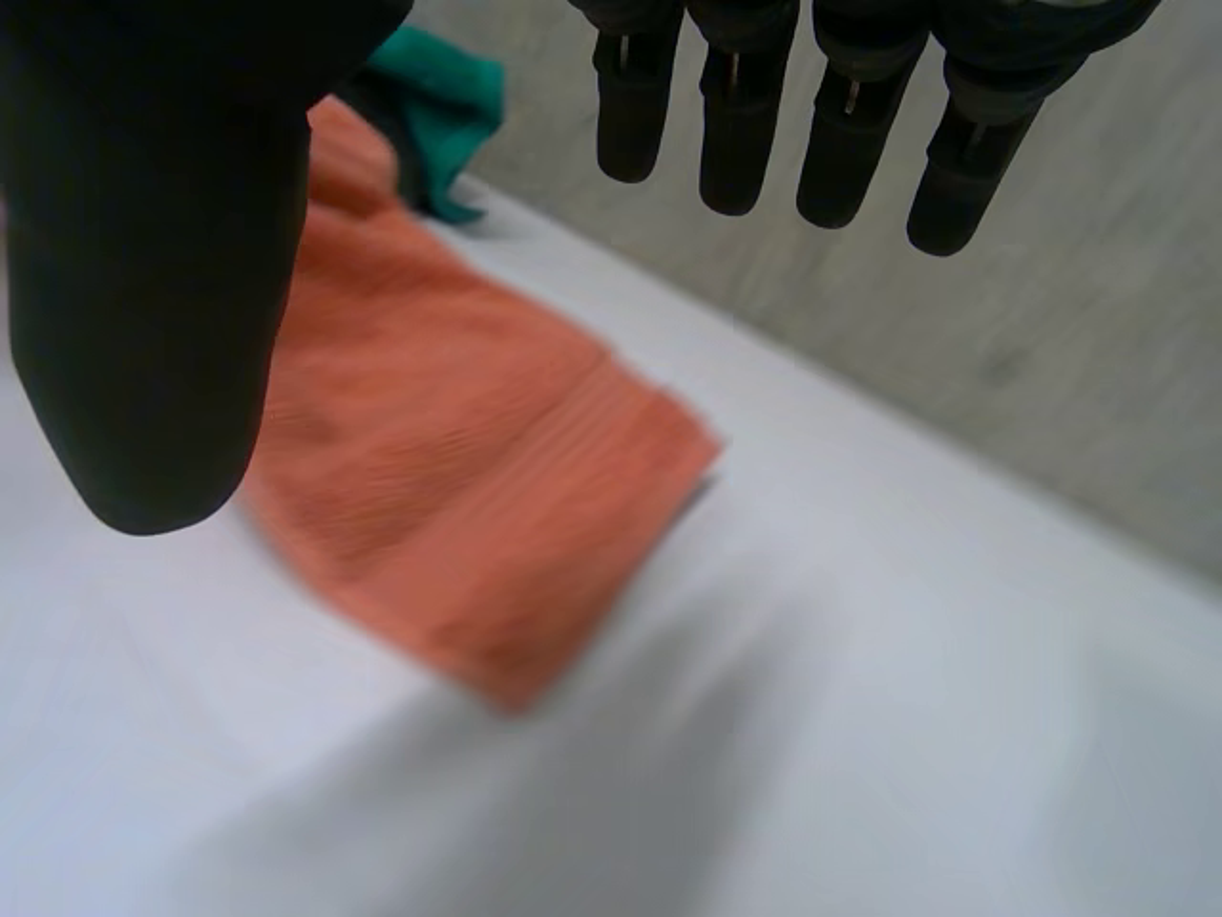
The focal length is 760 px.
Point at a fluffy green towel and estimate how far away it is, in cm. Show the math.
Pixel: (451, 90)
Endpoints: (411, 134), (503, 95)
Size in pixels = √((503 - 411)² + (134 - 95)²) = 100 px
Physical size ≈ 7.1 cm
Distance = focal length × physical size / size in pixels = 760 × 7.1 / 100 = 54.0 cm
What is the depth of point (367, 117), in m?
0.51
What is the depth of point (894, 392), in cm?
60.9
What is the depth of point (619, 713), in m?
0.23
